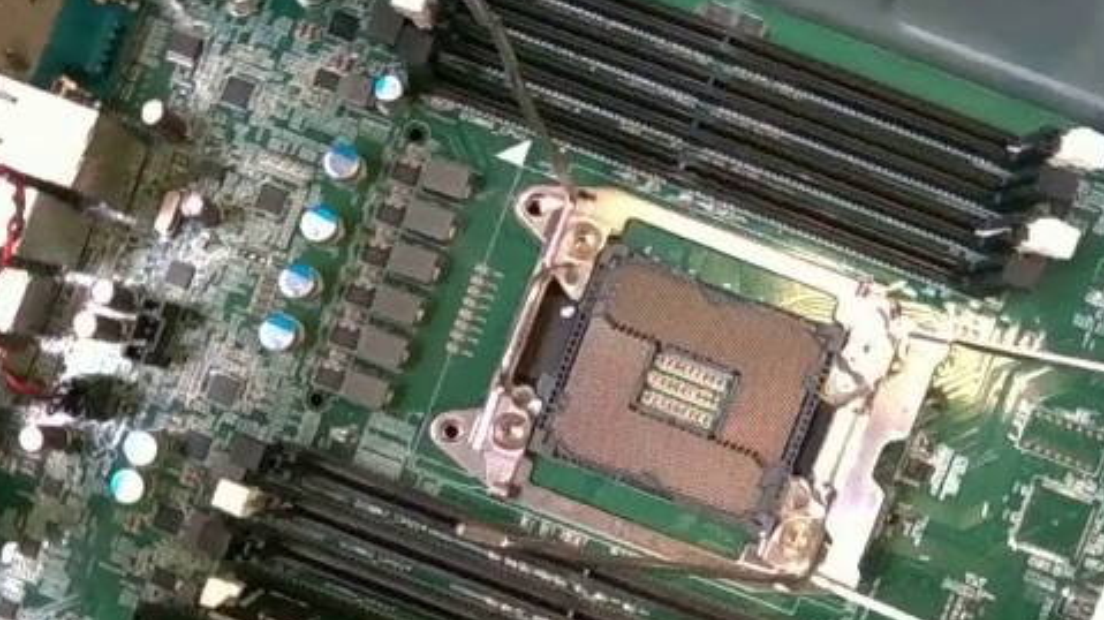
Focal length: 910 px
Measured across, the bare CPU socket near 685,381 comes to 5.8 cm.
